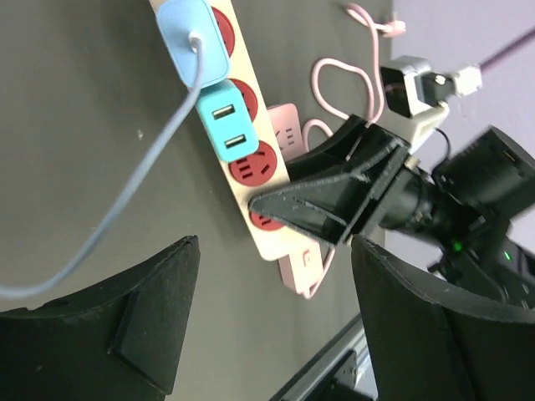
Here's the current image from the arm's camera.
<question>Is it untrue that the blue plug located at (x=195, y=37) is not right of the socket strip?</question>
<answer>no</answer>
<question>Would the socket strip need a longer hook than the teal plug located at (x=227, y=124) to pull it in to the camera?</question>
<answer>yes</answer>
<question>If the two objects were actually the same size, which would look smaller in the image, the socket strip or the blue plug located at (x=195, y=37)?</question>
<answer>the socket strip</answer>
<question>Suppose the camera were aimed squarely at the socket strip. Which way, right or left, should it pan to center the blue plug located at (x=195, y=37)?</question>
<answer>left</answer>
